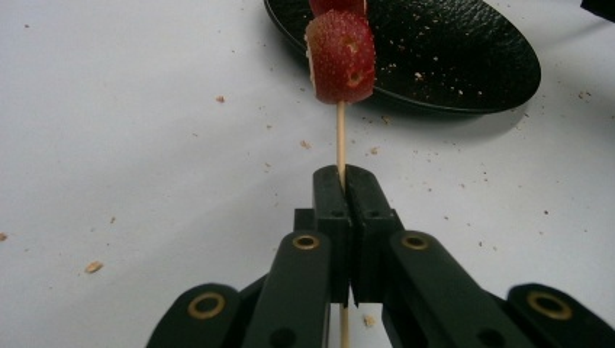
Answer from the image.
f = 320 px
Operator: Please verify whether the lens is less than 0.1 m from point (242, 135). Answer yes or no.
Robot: No
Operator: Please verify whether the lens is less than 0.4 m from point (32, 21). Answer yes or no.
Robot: Yes
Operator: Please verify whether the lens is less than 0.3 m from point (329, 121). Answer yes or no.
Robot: Yes
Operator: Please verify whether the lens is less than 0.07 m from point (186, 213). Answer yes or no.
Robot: No
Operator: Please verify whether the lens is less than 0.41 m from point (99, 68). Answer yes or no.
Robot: Yes
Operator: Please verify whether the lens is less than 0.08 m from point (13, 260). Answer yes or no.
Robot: No
